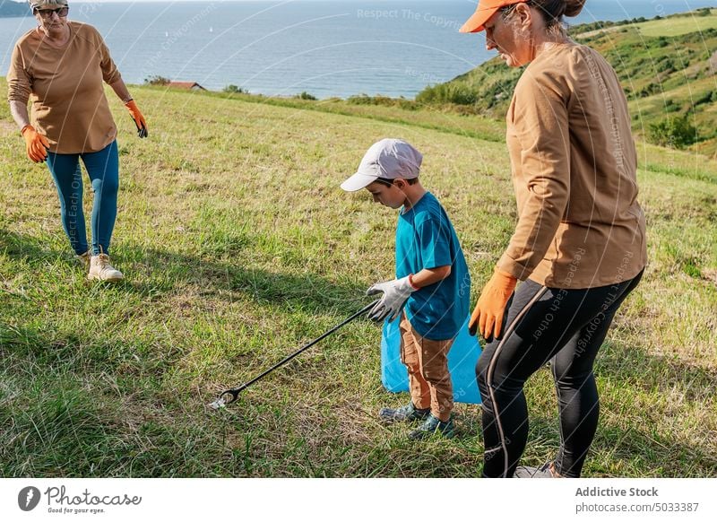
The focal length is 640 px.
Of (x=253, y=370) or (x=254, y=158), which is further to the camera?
(x=254, y=158)

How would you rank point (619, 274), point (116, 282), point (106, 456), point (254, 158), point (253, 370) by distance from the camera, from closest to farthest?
point (619, 274) → point (106, 456) → point (253, 370) → point (116, 282) → point (254, 158)

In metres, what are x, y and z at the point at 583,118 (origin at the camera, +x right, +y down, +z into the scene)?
(0.65, -0.41, 1.87)

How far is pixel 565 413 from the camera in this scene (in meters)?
2.31

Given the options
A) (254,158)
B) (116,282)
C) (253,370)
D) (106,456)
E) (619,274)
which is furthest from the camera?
(254,158)

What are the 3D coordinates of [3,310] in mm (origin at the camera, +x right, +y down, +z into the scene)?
(-1966, 275, 3564)

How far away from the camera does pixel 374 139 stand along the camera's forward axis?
6.76 metres

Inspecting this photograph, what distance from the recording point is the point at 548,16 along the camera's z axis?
1.99 m

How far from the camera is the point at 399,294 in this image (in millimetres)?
2662

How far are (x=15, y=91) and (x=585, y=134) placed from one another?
3318 mm

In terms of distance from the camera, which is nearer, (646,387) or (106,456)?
(106,456)

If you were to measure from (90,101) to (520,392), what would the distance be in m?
3.12

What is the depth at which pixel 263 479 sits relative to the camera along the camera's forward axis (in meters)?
2.46

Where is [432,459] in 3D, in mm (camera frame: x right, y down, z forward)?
(322, 864, 2805)

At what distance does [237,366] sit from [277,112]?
5314mm

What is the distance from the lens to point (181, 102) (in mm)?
8312

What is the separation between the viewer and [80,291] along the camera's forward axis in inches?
150

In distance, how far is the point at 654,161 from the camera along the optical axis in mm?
10172

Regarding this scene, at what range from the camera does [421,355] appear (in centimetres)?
277

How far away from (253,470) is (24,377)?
1229 mm

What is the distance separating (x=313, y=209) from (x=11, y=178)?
2610mm

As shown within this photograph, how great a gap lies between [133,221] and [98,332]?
1647 mm

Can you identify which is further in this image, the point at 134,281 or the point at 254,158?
the point at 254,158
